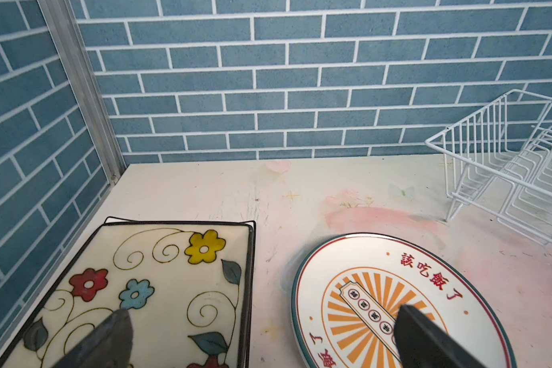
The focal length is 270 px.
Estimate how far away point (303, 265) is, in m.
0.330
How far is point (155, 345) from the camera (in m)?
0.254
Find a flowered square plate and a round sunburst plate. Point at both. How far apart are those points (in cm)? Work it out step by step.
Flowered square plate: at (170, 271), depth ≈ 31.9 cm
Round sunburst plate: at (364, 274), depth ≈ 34.1 cm
Offset across the image ≈ 24.0 cm
Depth offset = 34.1 − 31.9 = 2.2 cm
Total distance = √(offset across the image² + depth offset²) = √(24.0² + 2.2²) = 24.1 cm
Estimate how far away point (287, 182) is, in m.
0.502
